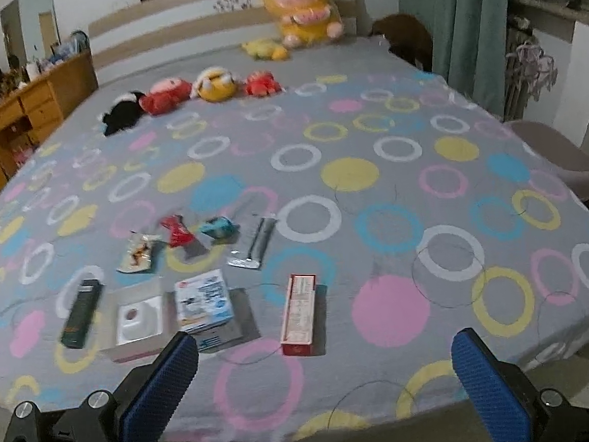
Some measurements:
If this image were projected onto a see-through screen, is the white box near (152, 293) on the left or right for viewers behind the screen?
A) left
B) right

B)

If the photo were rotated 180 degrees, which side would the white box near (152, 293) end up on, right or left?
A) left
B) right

B)

